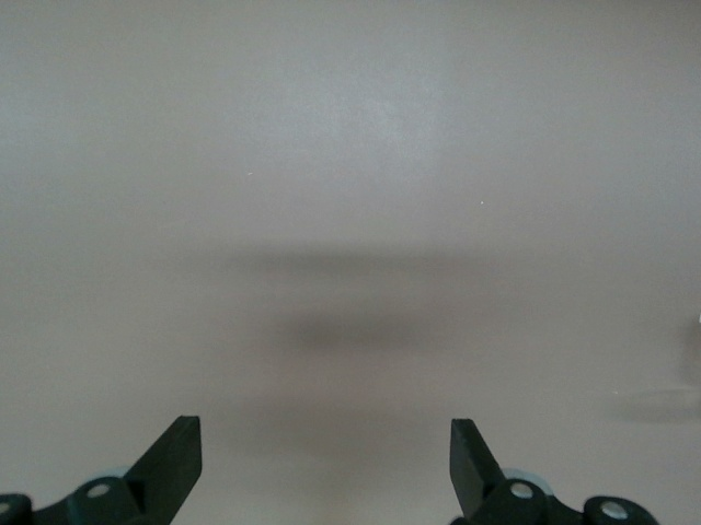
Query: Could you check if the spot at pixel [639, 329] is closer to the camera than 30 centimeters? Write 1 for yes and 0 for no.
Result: 0
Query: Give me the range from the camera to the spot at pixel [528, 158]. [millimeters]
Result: The camera is 492 millimeters from the spot at pixel [528, 158].
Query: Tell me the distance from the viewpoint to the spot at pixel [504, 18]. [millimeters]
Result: 462 millimeters or so.
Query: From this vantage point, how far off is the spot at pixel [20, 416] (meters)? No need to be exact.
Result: Its depth is about 0.58 meters.
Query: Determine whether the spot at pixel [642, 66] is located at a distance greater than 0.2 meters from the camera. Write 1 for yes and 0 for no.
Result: 1
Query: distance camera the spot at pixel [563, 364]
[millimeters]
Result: Roughly 545 millimeters from the viewpoint.
